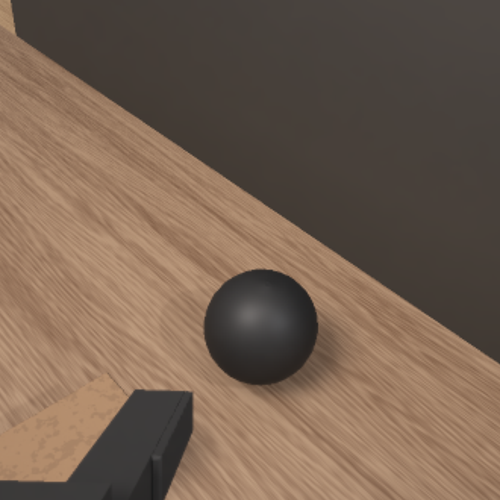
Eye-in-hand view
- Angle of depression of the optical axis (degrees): 39 deg
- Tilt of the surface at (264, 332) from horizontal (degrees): 49 deg
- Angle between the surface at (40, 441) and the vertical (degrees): 90 deg
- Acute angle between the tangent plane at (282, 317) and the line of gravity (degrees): 53 deg
